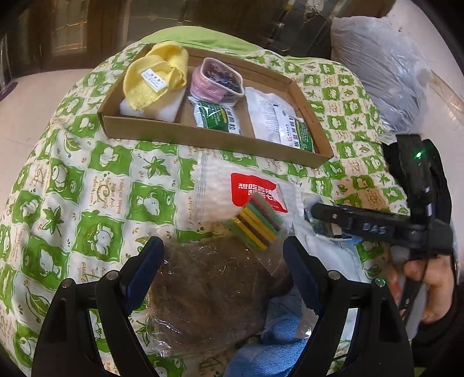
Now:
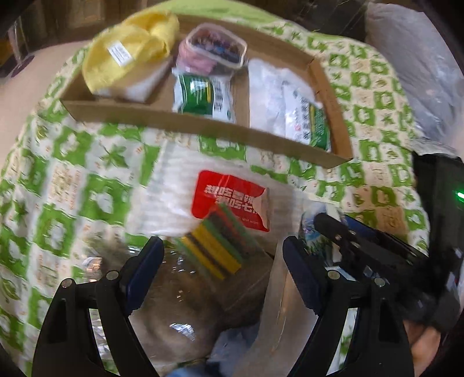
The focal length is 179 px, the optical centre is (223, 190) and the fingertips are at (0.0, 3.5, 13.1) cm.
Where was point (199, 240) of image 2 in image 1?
[246, 220]
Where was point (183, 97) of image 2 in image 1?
[203, 120]
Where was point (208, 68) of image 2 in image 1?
[220, 96]
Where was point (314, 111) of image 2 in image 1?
[299, 124]
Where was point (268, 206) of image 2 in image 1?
[281, 195]
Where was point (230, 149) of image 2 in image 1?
[245, 159]
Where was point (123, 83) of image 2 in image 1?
[156, 105]
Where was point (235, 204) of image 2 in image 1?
[261, 195]
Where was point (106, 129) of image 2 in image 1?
[141, 144]
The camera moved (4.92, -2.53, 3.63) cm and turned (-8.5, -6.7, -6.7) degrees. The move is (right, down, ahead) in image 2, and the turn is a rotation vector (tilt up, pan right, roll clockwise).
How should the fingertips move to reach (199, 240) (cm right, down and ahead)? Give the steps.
Match in image 1: (246, 220)
Lens distortion: small
Without the rotation = (246, 220) rotated by (8.5, 6.7, 6.7) degrees = (265, 197)
Parallax in x = 265 - 199 = 66 px
Pixels from centre = 265 - 223 = 42 px
Depth = (focal length * move right - pixels from centre * move ahead) / parallax = (179 * 4.92 - 42 * 3.63) / 66 = (880.68 - 152.46) / 66 = 728.22 / 66 = 11.0 cm
Right of the camera = (x - centre x) * depth / focal length = (199 - 223) * 11.0 / 179 = -1.5 cm
Down from the camera = (y - centre y) * depth / focal length = (240 - 190) * 11.0 / 179 = 3.1 cm
Offset = (right, down, depth) - fingertips = (-1.5, 3.1, 11.0) - (0.0, 3.5, 13.1) = (-1.5, -0.4, -2.1) cm
Between the fingers? yes
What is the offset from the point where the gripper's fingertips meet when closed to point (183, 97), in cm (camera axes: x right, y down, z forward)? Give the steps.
Match in image 1: (203, 120)
Lens distortion: too large to triangulate
Estimated depth ~ 14.9 cm
Right of the camera ~ -3.7 cm
Down from the camera ~ -8.7 cm
Offset = (right, down, depth) - fingertips = (-3.7, -8.7, 14.9) - (0.0, 3.5, 13.1) = (-3.7, -12.2, 1.8) cm
Between the fingers? no
